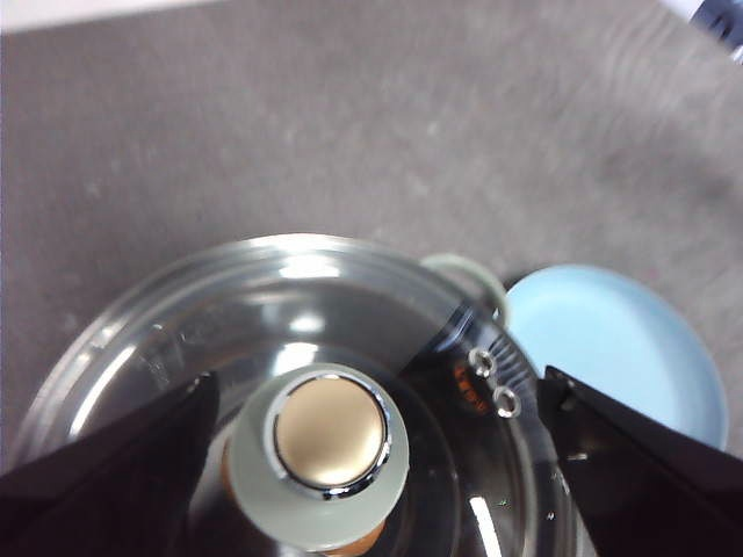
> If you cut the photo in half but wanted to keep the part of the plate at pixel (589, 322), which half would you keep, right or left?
Right
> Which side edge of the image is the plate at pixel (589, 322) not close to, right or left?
Left
